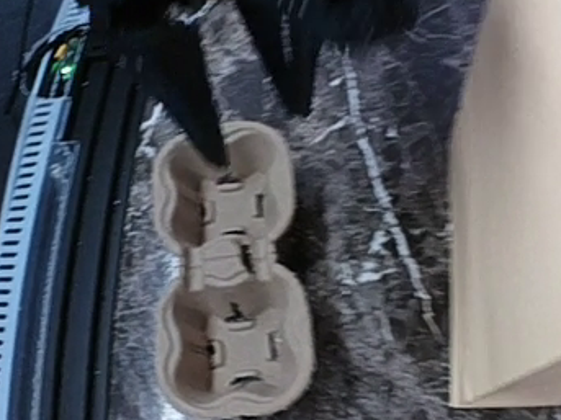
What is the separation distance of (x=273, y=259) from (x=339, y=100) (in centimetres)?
16.9

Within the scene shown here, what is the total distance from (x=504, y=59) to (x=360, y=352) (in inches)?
8.82

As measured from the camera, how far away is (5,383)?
402mm

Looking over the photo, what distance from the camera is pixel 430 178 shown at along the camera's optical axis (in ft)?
1.417

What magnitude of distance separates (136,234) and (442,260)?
240mm

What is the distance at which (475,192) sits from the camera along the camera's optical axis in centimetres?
31.9

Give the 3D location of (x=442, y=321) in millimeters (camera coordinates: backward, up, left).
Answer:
(-383, -80, -115)

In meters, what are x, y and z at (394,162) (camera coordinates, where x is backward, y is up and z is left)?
(-0.442, 0.038, -0.092)

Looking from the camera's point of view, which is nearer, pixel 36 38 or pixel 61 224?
pixel 61 224

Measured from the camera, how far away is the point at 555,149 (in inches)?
6.87

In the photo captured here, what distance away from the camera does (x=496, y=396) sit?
0.274 meters

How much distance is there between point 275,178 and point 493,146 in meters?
0.181

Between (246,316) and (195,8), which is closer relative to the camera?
(195,8)

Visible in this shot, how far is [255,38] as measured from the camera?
0.879 ft

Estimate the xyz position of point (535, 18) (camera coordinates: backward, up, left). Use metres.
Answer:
(-0.195, 0.076, -0.098)

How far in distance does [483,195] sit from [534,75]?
0.110 metres

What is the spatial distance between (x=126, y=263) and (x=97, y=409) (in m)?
0.116

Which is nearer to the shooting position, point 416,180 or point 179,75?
point 179,75

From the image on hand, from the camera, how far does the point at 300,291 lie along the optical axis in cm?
36.2

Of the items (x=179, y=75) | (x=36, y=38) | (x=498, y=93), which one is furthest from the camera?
(x=36, y=38)

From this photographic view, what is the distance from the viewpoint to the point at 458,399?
34.8 centimetres

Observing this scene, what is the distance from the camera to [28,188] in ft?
1.557

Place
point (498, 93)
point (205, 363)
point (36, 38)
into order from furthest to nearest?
point (36, 38)
point (205, 363)
point (498, 93)
